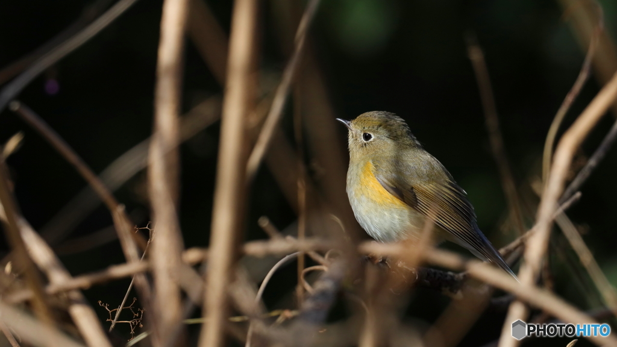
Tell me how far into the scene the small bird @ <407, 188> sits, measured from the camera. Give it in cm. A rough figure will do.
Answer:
It's about 45 centimetres away.
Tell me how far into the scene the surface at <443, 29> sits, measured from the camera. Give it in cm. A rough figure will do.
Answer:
It's about 55 centimetres away.
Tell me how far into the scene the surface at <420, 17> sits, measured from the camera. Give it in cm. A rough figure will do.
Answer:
It's about 54 centimetres away.
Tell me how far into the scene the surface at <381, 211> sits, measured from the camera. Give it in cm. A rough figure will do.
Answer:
It's about 43 centimetres away.
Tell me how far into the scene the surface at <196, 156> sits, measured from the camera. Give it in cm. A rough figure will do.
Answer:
It's about 56 centimetres away.
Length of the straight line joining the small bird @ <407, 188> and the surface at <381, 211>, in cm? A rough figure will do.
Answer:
Just about 3 centimetres.
